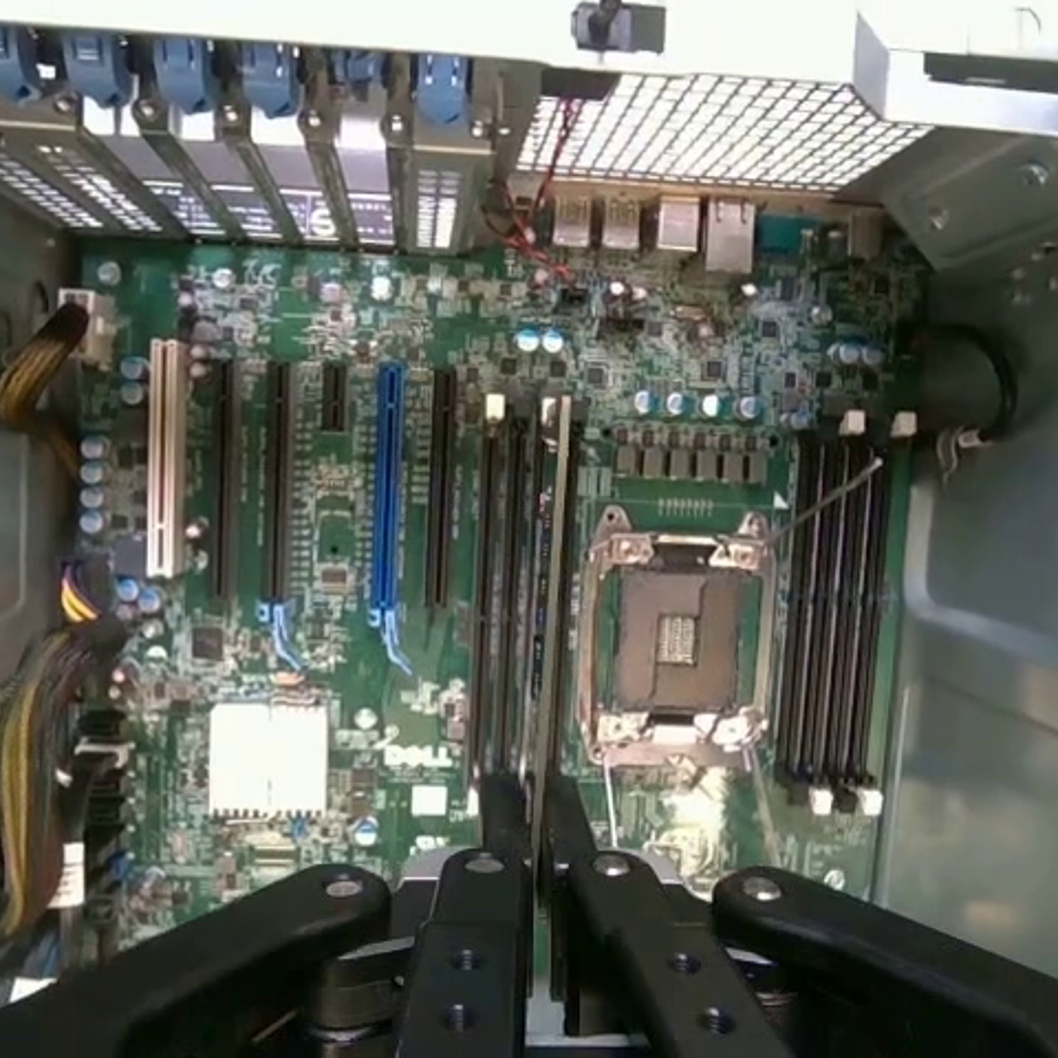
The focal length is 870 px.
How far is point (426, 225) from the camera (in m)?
0.286
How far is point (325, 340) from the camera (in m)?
0.326
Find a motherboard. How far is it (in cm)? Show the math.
Position in the image: (435, 519)
Edge pixels: (116, 591), (895, 543)
Size in the image = √((895 − 116)² + (591 − 543)²) = 780 px
Actual size ≈ 30.0 cm
Depth = focal length × actual size ÷ size in the image = 870 × 30.0 ÷ 780 = 33.5 cm
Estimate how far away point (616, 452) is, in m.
0.331
